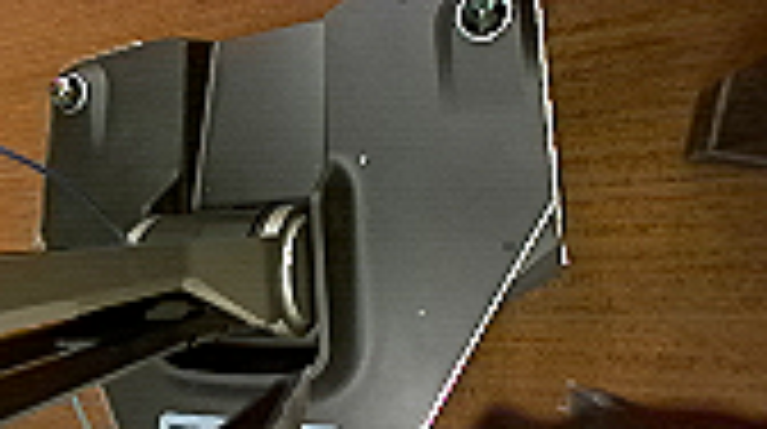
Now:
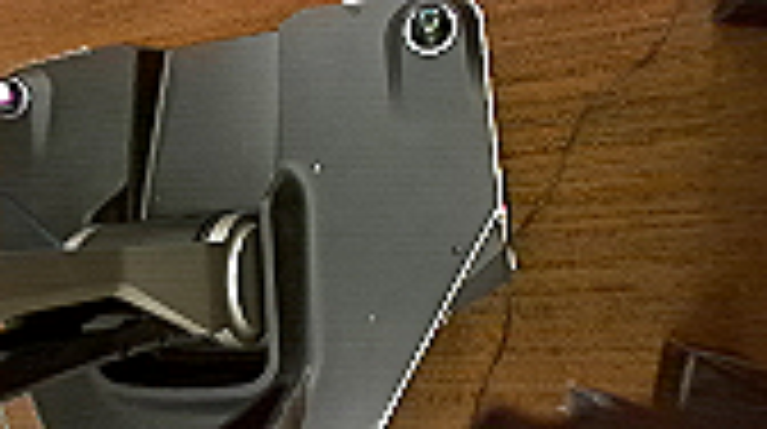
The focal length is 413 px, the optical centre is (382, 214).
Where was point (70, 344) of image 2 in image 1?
[141, 335]
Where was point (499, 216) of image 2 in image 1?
[554, 211]
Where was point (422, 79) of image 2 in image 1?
[473, 67]
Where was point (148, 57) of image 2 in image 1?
[197, 48]
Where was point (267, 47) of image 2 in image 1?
[312, 37]
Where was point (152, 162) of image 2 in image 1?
[203, 153]
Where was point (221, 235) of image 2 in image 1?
[275, 225]
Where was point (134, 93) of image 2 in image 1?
[185, 86]
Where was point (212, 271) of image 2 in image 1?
[268, 264]
